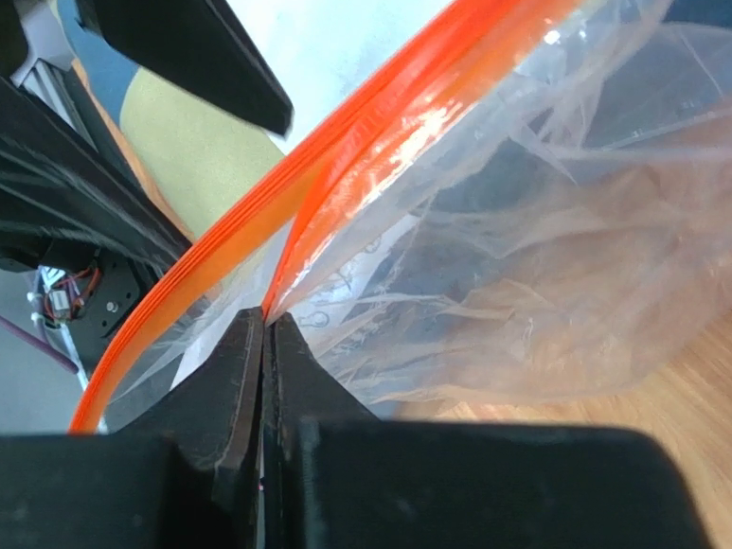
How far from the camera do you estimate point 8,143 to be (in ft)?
0.383

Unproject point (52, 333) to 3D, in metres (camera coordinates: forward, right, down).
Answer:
(0.597, -0.328, 0.063)

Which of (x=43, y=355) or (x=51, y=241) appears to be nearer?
(x=51, y=241)

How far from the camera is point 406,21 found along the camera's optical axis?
294 millimetres

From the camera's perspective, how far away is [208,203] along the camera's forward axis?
1.157 ft

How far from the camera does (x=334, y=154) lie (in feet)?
0.424

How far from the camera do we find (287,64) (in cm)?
31.7

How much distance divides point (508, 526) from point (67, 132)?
0.409ft

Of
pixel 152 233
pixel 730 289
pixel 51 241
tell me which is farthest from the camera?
pixel 51 241

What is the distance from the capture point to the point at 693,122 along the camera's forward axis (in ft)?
1.063

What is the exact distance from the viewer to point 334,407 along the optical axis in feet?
0.287

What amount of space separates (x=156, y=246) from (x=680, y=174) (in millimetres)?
283

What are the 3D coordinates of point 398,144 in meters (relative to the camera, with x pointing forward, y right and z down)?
(0.131, 0.006, -0.028)

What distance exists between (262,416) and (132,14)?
0.128 metres

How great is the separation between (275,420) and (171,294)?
0.076m

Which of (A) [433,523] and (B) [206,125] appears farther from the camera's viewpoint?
(B) [206,125]

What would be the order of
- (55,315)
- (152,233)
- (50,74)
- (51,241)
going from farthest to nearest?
(50,74)
(55,315)
(51,241)
(152,233)

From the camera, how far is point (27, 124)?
11.7 cm

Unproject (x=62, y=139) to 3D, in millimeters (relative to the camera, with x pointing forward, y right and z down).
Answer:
(122, -65, -29)

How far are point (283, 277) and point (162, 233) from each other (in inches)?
1.30

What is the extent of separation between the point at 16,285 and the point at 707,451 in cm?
64.8

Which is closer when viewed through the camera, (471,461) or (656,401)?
(471,461)

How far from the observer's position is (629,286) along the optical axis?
35.7cm
